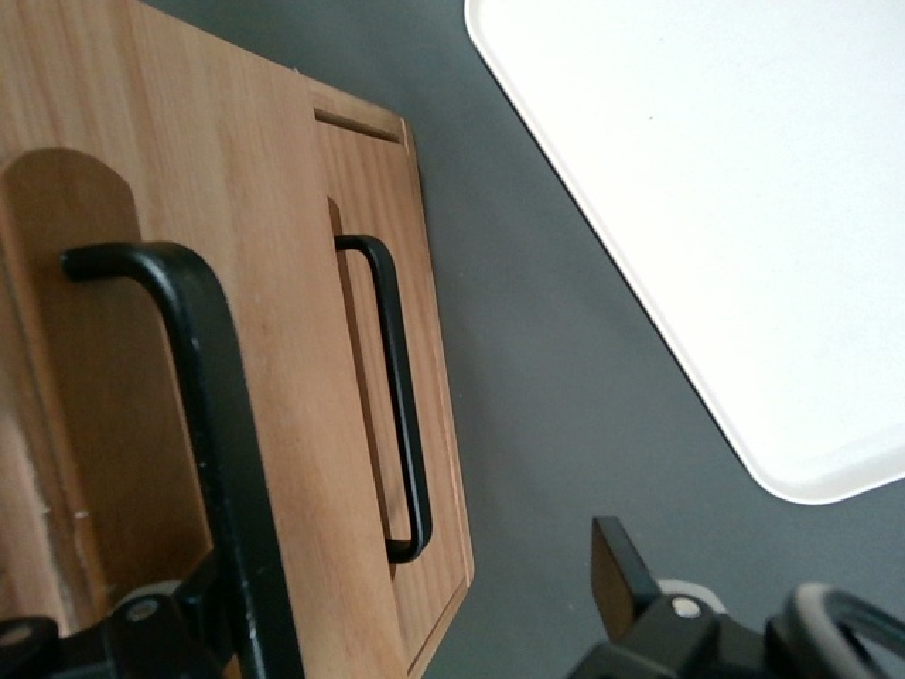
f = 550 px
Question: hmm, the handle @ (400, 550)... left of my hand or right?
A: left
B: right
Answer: A

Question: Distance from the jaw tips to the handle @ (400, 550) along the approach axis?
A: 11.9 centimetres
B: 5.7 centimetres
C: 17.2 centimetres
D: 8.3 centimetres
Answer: A

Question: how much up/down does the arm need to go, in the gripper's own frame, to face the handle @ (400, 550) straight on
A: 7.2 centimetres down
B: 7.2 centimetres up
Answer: A

